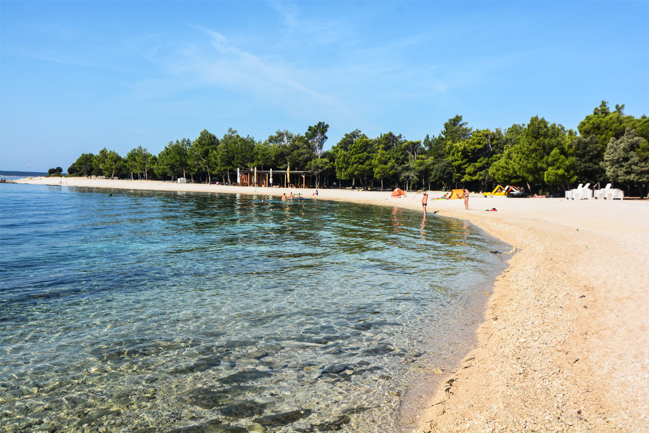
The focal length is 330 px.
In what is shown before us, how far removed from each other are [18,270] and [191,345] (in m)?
9.19

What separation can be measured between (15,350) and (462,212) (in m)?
32.5

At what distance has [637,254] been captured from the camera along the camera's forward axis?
36.1 feet

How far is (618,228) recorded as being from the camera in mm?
17844

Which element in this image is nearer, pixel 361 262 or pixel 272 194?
pixel 361 262

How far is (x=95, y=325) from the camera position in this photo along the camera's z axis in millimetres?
6918

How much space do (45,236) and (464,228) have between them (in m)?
25.0

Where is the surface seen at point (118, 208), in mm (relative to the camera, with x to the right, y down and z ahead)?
(-20573, -784, 33469)

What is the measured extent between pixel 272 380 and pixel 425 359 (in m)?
2.63

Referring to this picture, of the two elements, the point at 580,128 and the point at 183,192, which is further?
the point at 183,192

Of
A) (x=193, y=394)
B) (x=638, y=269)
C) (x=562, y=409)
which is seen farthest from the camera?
(x=638, y=269)

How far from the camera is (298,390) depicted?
4.84m

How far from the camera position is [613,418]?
352cm

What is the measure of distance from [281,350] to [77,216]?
2782 cm

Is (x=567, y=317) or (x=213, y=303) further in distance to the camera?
(x=213, y=303)

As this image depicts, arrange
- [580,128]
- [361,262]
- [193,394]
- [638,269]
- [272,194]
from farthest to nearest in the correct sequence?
[272,194] → [580,128] → [361,262] → [638,269] → [193,394]

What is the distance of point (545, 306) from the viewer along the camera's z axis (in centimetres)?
735

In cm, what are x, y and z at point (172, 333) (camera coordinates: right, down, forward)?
(-300, 230, 661)

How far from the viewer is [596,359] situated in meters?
4.85

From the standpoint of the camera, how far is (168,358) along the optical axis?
18.6 feet

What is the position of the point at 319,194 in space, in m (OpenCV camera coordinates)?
(-0.96, -4.09, 62.47)

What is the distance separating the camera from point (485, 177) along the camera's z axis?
60781 millimetres

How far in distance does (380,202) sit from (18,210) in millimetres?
39441
